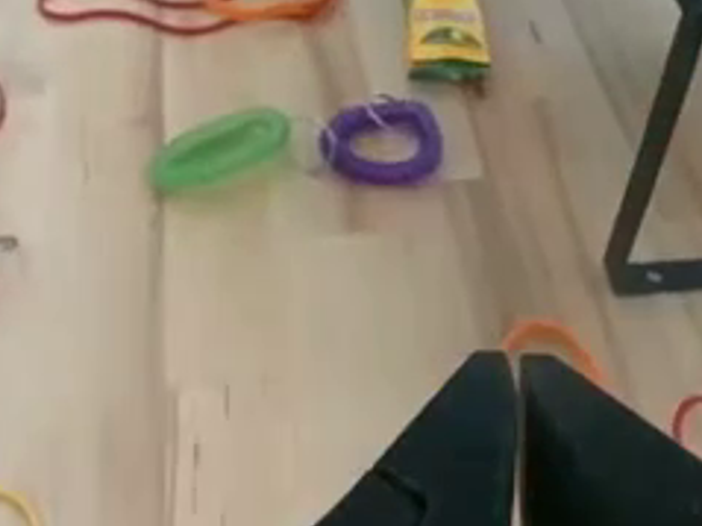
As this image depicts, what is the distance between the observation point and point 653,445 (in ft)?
0.258

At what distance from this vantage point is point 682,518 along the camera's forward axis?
65mm

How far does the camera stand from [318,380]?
0.337 meters

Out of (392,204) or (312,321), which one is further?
(392,204)

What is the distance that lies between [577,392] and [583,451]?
14 millimetres

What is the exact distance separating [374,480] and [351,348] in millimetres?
273

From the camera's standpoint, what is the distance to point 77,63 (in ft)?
1.459

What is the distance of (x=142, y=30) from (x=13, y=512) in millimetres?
247

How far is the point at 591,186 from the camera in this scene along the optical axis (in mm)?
405

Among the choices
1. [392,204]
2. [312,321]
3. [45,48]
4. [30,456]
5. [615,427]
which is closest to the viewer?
[615,427]

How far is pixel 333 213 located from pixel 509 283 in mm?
77

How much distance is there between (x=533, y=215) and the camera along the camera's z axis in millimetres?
392

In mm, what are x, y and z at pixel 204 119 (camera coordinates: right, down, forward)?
(-63, -63, 424)

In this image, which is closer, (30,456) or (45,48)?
(30,456)

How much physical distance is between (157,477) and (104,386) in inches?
1.60

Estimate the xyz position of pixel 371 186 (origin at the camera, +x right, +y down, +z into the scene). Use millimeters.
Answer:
(10, -32, 400)

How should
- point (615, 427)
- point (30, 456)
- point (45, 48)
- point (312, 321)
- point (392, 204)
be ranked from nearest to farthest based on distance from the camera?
point (615, 427) → point (30, 456) → point (312, 321) → point (392, 204) → point (45, 48)

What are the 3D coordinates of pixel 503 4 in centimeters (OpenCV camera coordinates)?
(8.1, -13.6, 49.0)

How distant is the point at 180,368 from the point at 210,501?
5.2 centimetres

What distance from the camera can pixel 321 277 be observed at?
36.8 cm

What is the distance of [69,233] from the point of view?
378mm

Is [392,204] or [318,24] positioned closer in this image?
[392,204]

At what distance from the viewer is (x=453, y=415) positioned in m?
0.086
